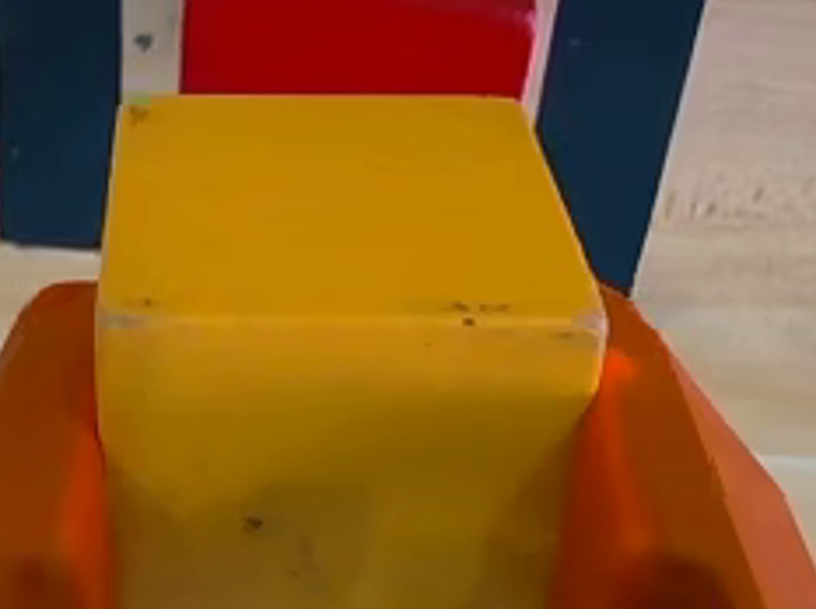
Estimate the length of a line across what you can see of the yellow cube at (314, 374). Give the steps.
True size ≈ 4.1 cm
Edges: (99, 374), (597, 374)
Size in the image = 597 - 99 = 498 px
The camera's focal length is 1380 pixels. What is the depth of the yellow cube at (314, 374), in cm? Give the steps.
Distance = focal length * true size / size in the image = 1380 * 4.1 / 498 = 11.4 cm
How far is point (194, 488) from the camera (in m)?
0.118
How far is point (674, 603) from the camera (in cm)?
10.0
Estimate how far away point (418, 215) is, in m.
0.120
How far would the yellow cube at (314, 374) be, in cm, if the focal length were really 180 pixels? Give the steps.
Distance = focal length * true size / size in the image = 180 * 4.1 / 498 = 1.5 cm
